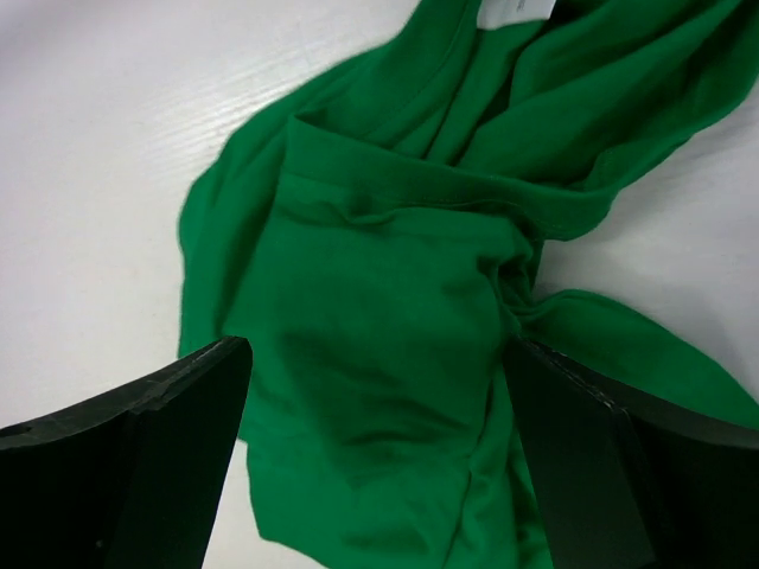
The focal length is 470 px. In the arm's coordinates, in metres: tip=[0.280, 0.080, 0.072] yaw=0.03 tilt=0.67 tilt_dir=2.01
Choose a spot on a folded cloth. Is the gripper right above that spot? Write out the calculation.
Folded cloth: pixel (393, 273)
Spot straight below the gripper: (391, 330)
Gap right in the picture: about 0.000 m
Gap up in the picture: about 0.020 m
Picture right, in the arm's axes = (cos(yaw), sin(yaw)) = (cos(0.03), sin(0.03)) = (1.000, 0.030)
Picture up, in the arm's axes = (-sin(yaw), cos(yaw)) = (-0.030, 1.000)
Move = gap right * picture right + gap up * picture up = 0.000 * (1.000, 0.030) + 0.020 * (-0.030, 1.000) = (-0.001, 0.020) m
Goal = tip + move = (0.280, 0.080) + (-0.001, 0.020) = (0.279, 0.100) m
Distance to move = sqrt((-0.001)^2 + 0.020^2) = 0.02002 m
Lined up (within 0.02 m)? 0.02002 >= 0.02, so no
